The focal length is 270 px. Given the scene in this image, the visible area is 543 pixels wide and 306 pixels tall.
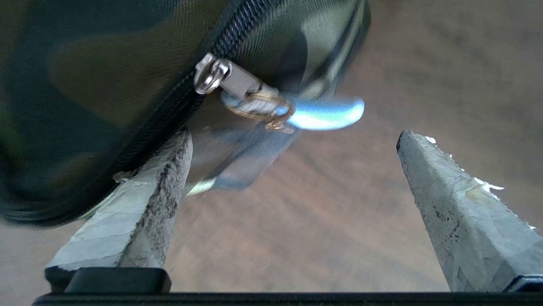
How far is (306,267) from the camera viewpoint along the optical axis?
9.42 inches

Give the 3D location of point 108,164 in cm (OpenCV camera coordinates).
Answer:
(-6.0, 0.4, 9.8)

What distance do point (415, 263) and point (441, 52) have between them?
17.1 cm

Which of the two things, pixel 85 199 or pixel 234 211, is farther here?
pixel 234 211

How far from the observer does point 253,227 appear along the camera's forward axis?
255 mm

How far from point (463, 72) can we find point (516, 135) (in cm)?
6.2

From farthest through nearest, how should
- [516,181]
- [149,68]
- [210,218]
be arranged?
[210,218] > [516,181] > [149,68]

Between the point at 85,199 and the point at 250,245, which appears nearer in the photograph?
the point at 85,199

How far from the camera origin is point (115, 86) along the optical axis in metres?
0.096

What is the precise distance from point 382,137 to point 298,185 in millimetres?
82

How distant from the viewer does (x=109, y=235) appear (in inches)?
2.63

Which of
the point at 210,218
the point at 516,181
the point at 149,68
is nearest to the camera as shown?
the point at 149,68

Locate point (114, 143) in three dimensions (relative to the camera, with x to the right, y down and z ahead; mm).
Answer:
(-57, -4, 97)

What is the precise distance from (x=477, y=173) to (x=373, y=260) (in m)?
0.106

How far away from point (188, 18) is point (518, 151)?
9.68 inches

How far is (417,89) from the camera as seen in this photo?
223mm

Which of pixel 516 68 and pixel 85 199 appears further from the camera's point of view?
pixel 516 68

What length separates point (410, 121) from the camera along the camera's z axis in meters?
0.223

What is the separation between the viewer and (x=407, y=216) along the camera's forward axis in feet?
0.722

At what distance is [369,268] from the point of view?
22.6 centimetres

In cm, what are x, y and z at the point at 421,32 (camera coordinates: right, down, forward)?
(12.2, -9.9, 22.5)

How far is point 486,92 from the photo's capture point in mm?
210

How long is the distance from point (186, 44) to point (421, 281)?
0.237 meters
